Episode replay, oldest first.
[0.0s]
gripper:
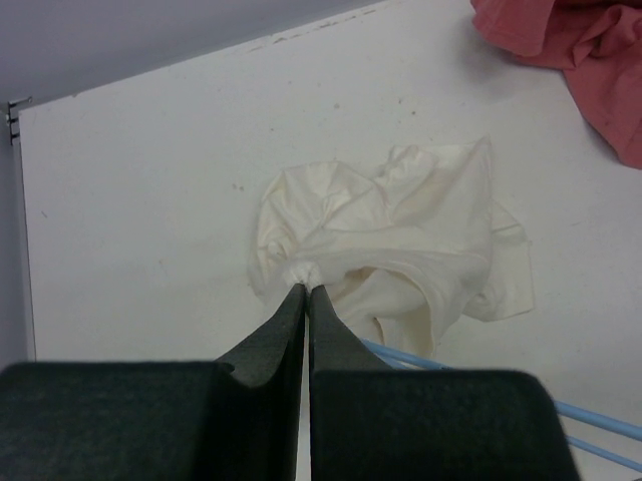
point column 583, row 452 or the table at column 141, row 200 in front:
point column 583, row 452
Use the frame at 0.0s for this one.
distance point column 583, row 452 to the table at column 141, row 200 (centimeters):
62
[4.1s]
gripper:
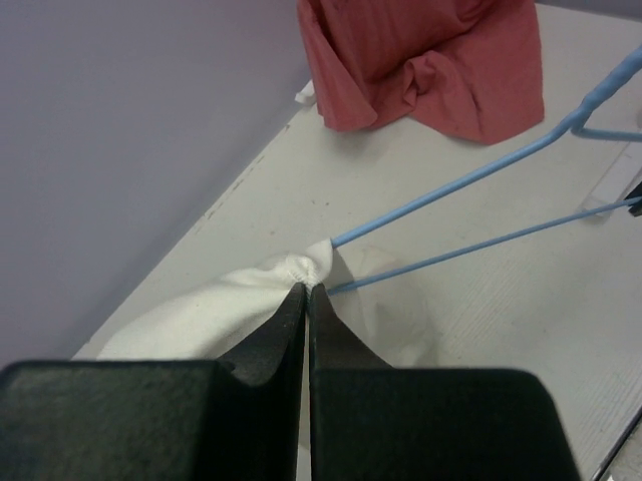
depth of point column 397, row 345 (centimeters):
51
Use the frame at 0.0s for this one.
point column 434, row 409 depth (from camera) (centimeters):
3
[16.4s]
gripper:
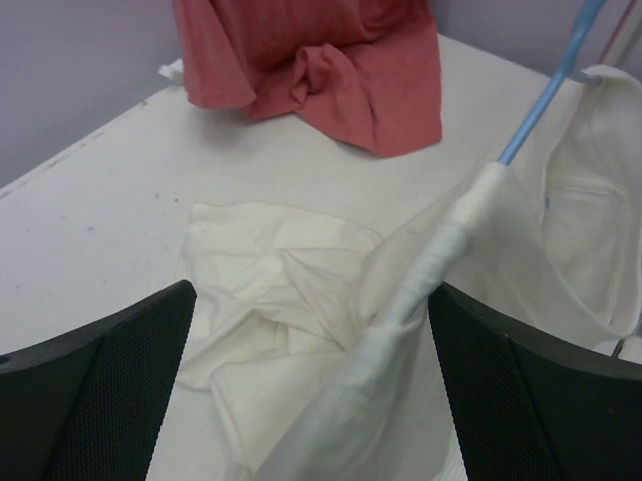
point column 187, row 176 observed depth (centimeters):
53
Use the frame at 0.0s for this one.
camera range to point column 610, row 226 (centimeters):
48
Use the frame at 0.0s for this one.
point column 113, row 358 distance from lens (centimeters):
48
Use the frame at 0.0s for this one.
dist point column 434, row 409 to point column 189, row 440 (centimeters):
2
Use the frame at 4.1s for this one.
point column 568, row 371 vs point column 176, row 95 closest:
point column 568, row 371
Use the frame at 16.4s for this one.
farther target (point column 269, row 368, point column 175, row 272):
point column 175, row 272
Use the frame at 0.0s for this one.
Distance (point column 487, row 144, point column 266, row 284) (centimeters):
35
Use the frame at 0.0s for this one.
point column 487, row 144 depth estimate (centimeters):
52
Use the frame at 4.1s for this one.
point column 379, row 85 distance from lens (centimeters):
72
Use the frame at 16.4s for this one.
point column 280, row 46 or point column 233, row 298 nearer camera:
point column 233, row 298
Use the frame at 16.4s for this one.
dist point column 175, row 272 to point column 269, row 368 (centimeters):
19
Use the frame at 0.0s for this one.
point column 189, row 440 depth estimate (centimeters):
3
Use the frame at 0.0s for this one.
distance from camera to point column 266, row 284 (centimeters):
48
